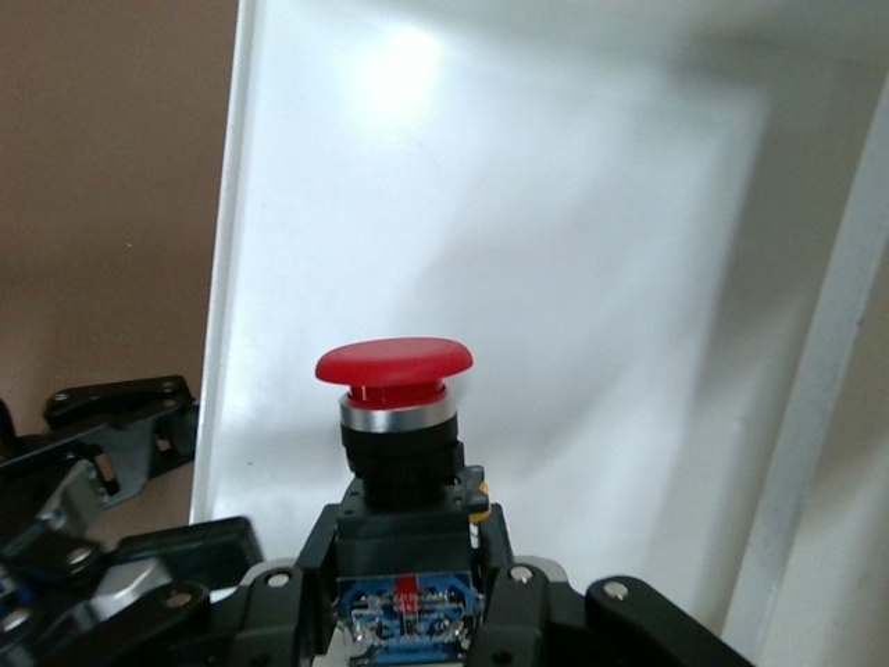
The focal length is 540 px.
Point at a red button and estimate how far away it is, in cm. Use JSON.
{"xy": [391, 374], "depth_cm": 13.0}
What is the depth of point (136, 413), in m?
0.248
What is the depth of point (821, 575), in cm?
23.6
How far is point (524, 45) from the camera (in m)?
0.204
